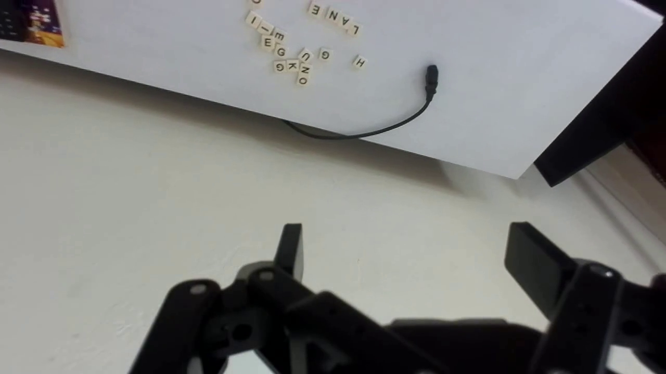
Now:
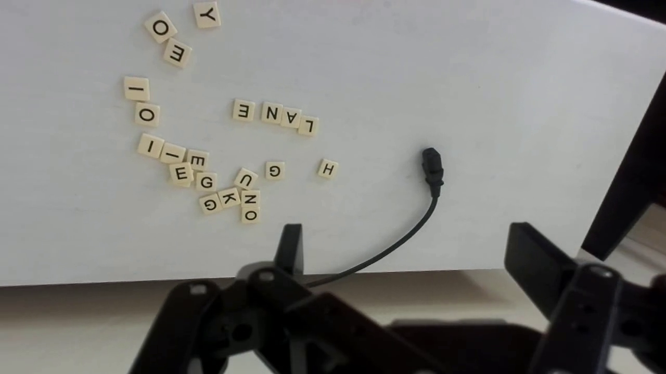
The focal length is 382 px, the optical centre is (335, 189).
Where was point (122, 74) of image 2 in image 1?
out of view
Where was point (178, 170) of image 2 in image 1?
[266, 40]
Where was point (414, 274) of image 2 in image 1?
[404, 155]
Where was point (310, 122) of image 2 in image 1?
[356, 27]
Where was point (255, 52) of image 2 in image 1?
out of view
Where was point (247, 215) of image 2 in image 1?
[301, 80]
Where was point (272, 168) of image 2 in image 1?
[324, 53]
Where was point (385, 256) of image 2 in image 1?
[382, 133]
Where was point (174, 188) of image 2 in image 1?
[260, 50]
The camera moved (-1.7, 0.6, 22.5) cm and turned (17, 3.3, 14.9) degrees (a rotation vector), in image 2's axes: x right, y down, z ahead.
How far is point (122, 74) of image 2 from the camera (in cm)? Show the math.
Same point in image 1: out of view, so can't triangulate
Depth: about 31.4 cm
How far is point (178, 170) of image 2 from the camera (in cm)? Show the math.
Same point in image 1: (266, 40)
Lens distortion: small
With the camera's turn undone = (266, 40) rotated by (-17, -3.3, -14.9) degrees = (228, 182)
Parallax in x = 228 - 178 = 50 px
Pixels from centre = 228 - 335 = -107 px
Depth = (focal length * move right - pixels from centre * move ahead) / parallax = (382 * (-1.7) - (-107) * 22.5) / 50 = (-649.4 - (-2407.5)) / 50 = 1758.1 / 50 = 35.2 cm
